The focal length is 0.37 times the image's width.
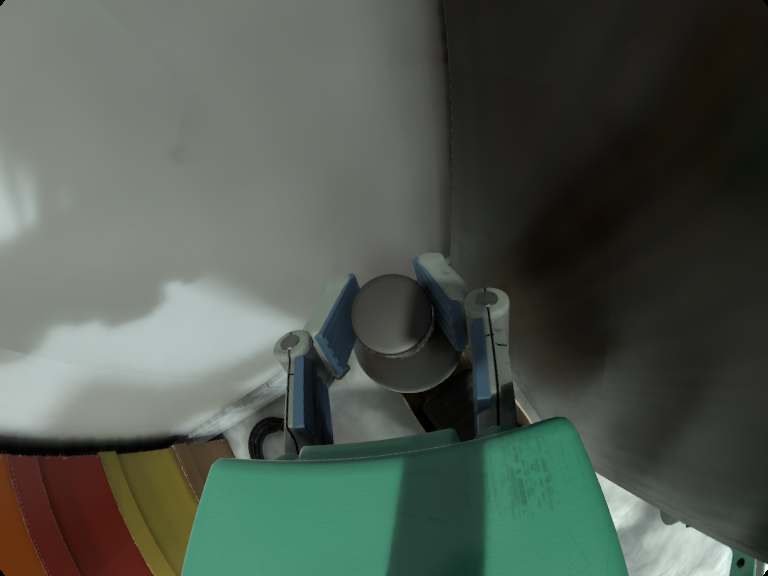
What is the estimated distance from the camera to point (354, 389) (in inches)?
17.18

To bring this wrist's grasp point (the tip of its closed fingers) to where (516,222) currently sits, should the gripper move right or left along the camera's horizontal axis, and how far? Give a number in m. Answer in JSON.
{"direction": "right", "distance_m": 0.072}

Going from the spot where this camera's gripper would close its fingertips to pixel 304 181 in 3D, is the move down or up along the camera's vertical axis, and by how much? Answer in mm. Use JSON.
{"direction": "up", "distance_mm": 62}

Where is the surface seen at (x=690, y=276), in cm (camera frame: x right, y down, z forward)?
(9.8, -0.4, 5.4)

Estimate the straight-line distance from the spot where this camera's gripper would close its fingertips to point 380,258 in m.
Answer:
0.152

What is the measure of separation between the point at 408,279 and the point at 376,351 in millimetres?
32

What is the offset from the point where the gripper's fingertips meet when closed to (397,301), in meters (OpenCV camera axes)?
(0.003, 0.001, -0.013)

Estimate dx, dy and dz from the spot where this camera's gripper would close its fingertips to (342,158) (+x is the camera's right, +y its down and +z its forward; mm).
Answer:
(-26, -76, 21)

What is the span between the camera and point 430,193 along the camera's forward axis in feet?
0.748

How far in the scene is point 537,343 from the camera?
0.223 m

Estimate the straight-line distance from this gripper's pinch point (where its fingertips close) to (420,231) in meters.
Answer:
0.163

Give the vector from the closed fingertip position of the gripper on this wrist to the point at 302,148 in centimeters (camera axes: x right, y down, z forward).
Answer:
(-4.3, -7.3, 0.0)

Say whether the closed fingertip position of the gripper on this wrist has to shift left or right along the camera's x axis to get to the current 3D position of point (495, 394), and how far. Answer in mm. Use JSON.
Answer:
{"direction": "right", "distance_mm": 24}

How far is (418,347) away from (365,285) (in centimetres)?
3.4

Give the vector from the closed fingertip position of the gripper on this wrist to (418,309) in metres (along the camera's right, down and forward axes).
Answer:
(0.011, 0.004, -0.015)

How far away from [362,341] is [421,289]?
3.1 centimetres

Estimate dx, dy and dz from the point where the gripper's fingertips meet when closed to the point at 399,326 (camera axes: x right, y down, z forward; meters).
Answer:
(0.003, 0.011, -0.016)

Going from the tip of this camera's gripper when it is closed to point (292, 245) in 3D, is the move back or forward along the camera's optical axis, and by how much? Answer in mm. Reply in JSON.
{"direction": "forward", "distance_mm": 58}

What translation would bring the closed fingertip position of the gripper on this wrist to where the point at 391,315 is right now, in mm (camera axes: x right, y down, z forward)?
(0, 7, -14)

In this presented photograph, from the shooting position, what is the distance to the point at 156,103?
0.066m
